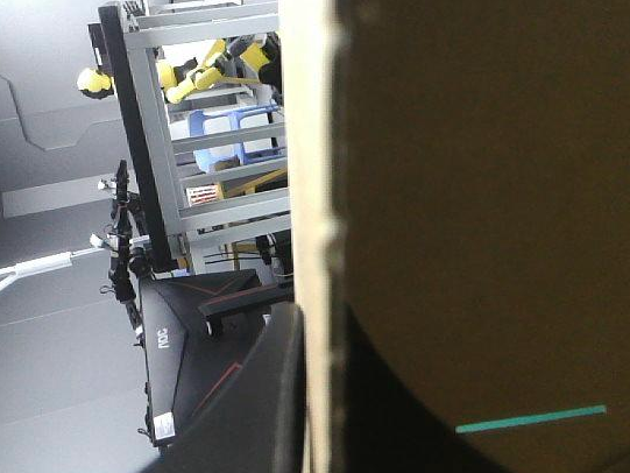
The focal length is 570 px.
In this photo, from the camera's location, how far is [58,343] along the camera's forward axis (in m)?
3.560

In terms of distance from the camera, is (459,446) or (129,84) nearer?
(459,446)

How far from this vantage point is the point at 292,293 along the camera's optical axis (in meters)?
1.631

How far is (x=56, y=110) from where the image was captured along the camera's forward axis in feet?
16.898

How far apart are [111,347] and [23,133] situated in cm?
271.6

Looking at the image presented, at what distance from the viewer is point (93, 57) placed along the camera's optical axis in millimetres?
5012

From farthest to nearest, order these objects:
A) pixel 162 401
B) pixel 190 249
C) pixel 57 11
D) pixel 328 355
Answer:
1. pixel 57 11
2. pixel 190 249
3. pixel 162 401
4. pixel 328 355

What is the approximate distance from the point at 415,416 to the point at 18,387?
372.0cm

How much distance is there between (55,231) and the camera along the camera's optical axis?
4.954 metres

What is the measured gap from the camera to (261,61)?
135.32 inches

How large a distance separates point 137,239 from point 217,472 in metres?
2.036

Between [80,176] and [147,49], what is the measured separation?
423.0 cm

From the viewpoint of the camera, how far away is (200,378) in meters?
1.482

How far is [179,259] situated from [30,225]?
3629 mm

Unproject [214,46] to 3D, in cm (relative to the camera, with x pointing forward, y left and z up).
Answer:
(337.9, 60.0, 114.3)

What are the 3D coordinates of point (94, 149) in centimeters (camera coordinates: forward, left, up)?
(538.1, 207.2, 82.0)

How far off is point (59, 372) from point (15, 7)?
3161 mm

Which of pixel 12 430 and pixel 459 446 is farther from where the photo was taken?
pixel 12 430

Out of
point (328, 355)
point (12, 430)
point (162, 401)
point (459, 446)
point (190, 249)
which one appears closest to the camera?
point (459, 446)

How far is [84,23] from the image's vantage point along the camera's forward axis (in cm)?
486.4

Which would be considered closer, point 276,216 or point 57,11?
point 276,216

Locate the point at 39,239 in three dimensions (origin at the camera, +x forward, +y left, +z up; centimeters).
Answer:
(484.5, 230.8, -2.0)

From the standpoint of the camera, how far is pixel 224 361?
153.0cm
